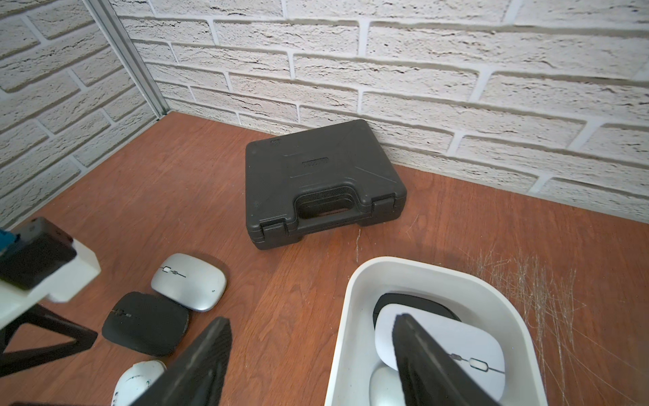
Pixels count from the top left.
**How far must the arm move sideways so the gripper is aligned with the mouse at (188, 279)?**
179 millimetres to the left

**Forward distance along the gripper's pointing direction, fingertips to the mouse at (188, 279)?**
177 millimetres

